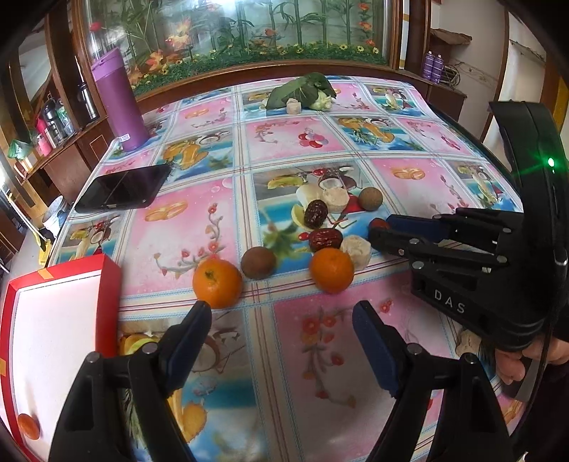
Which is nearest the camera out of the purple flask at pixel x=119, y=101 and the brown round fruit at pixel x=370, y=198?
The brown round fruit, I think.

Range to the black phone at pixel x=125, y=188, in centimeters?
The camera is 23.3 centimeters from the black phone at pixel x=125, y=188.

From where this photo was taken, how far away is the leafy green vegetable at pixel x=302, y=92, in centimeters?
Maybe 32.5 centimeters.

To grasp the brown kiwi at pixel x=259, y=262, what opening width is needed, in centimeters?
Maybe 2.6 centimeters.

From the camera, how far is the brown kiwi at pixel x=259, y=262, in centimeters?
15.1 centimeters, roughly.

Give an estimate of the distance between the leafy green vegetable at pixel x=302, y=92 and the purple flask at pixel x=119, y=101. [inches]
I'd say 13.5 inches.

